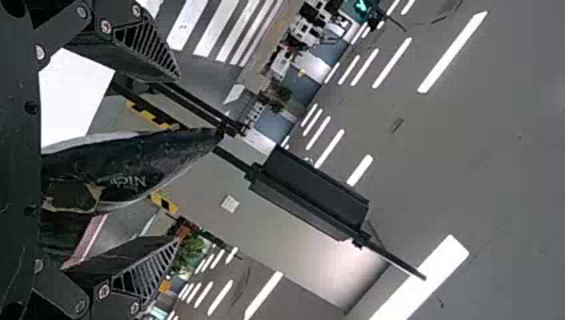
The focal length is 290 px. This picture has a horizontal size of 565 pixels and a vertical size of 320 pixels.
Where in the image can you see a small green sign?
[361, 7]

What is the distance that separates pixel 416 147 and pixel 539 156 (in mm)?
1486

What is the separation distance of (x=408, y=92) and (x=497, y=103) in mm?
1993

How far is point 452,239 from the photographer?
2.127 m

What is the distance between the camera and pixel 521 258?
5.340 feet

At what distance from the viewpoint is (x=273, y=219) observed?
2501 mm

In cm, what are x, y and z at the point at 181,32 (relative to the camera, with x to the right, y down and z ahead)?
(-85.3, -106.7, 242.2)

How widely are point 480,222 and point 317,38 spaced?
331.47 inches

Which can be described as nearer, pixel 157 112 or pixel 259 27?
pixel 157 112

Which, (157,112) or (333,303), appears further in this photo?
(333,303)

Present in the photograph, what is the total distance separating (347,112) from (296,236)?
5.079 meters

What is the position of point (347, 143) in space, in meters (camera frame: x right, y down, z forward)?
(1.267, -0.306, 5.699)

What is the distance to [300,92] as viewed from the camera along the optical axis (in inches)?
483.02

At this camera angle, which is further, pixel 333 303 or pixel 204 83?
pixel 204 83

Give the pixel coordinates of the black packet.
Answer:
(165, 156)

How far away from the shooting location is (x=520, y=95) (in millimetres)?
2377

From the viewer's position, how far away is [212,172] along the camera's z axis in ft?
7.893

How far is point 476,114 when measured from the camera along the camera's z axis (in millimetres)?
2739

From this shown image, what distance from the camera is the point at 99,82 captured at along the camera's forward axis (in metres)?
0.499
